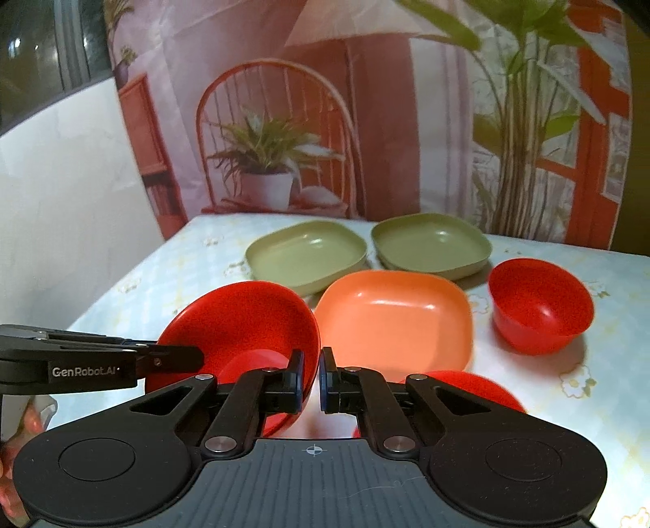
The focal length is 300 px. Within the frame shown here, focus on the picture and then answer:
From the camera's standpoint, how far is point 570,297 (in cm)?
22.2

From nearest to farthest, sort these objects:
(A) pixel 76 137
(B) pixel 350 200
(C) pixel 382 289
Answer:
1. (C) pixel 382 289
2. (B) pixel 350 200
3. (A) pixel 76 137

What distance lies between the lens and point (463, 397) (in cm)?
7.3

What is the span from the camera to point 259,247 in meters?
0.425

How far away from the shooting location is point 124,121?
0.709 meters

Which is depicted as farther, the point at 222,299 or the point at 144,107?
the point at 144,107

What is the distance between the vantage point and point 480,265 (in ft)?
1.017

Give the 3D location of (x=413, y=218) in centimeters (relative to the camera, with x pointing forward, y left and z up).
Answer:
(41.8, -14.9, 9.5)

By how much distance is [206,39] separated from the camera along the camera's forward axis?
469 millimetres

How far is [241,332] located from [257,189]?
537 mm

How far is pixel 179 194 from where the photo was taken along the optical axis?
79.6 cm

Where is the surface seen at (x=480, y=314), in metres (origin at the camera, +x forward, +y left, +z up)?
(0.282, -0.178, -0.032)

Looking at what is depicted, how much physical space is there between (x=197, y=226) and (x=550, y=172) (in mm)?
678

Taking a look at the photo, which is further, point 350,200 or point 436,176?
point 350,200

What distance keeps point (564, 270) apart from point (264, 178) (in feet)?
1.918

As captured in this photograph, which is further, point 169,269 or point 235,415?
point 169,269

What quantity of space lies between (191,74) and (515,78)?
655 millimetres

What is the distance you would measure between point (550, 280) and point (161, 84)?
0.879m

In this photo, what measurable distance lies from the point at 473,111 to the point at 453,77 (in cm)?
6.1

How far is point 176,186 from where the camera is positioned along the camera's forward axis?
786 mm

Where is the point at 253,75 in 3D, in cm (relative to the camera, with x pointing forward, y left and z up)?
(48.9, 11.2, 41.1)

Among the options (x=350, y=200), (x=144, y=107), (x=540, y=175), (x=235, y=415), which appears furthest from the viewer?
(x=144, y=107)

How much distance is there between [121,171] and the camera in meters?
0.884
